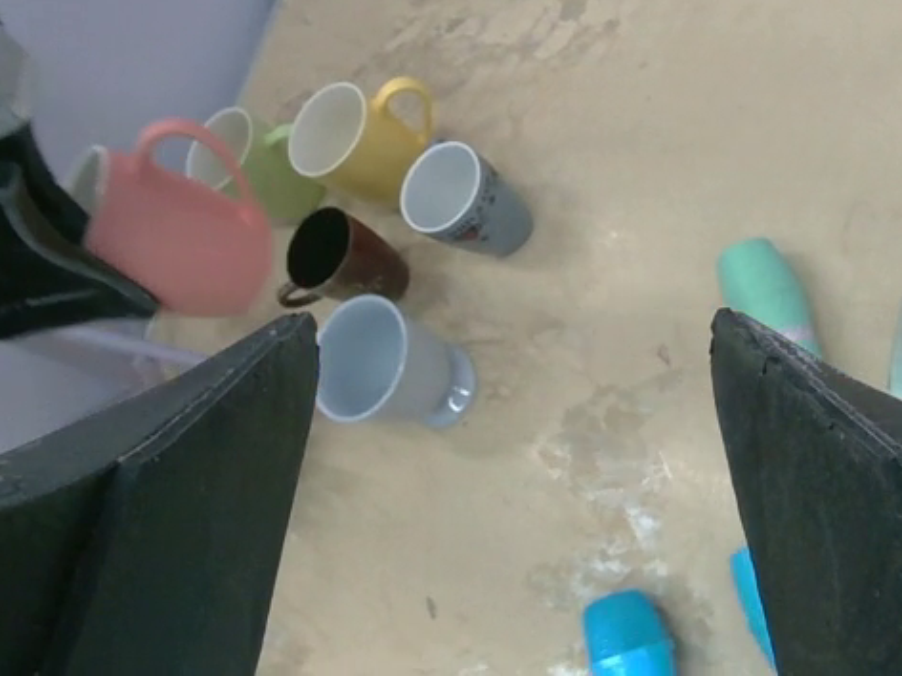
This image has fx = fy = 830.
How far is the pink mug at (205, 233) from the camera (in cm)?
44.4
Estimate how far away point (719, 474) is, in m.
0.498
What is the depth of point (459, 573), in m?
0.569
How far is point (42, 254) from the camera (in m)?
0.377
